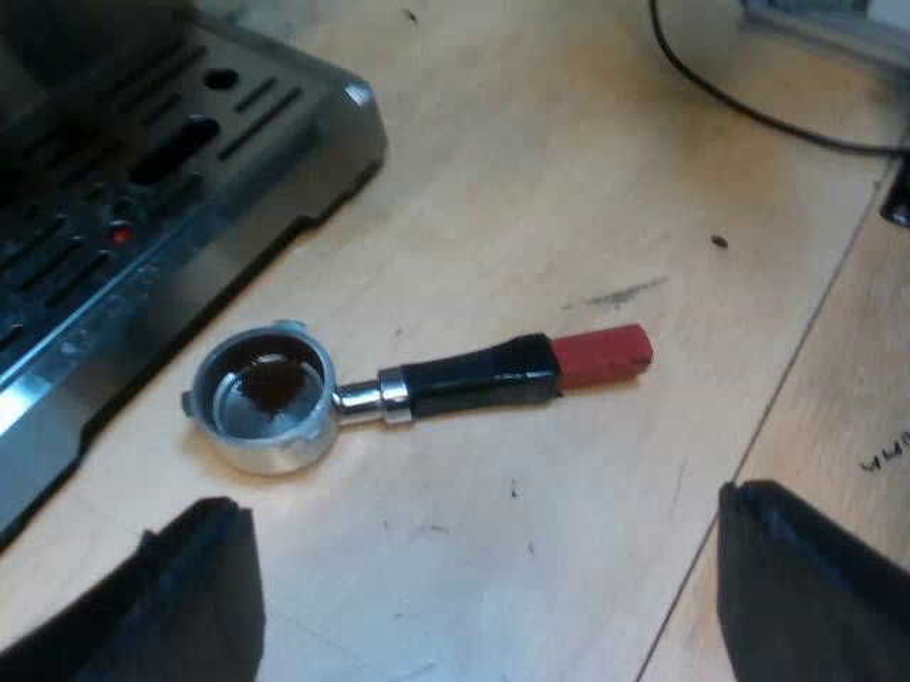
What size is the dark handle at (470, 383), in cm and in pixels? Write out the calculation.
True size ≈ 6.9 cm
Endpoints: (411, 397), (556, 364)
Size in the image = sqrt((556 - 411)^2 + (397 - 364)^2) = 149 px
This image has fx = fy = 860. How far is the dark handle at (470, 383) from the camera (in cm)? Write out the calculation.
Distance = focal length * true size / size in the image = 860 * 6.9 / 149 = 39.8 cm
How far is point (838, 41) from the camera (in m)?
0.589
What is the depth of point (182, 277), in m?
0.386
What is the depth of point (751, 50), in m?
0.601
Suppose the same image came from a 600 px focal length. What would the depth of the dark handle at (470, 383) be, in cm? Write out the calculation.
Distance = focal length * true size / size in the image = 600 * 6.9 / 149 = 27.8 cm
